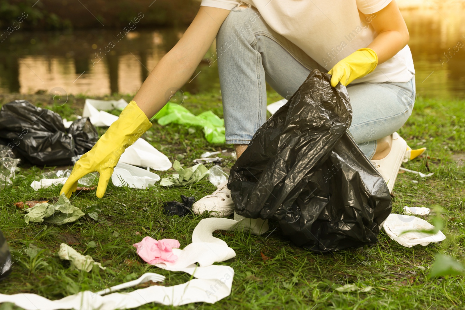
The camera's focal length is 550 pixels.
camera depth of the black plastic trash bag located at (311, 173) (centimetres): 116.7
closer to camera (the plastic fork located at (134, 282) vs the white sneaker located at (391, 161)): plastic fork
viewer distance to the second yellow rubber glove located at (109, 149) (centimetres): 132.9
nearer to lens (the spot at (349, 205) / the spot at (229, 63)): spot at (349, 205)
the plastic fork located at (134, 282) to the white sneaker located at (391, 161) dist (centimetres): 81.8
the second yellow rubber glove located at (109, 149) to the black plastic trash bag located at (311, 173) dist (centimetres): 49.9
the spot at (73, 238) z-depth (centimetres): 122.7
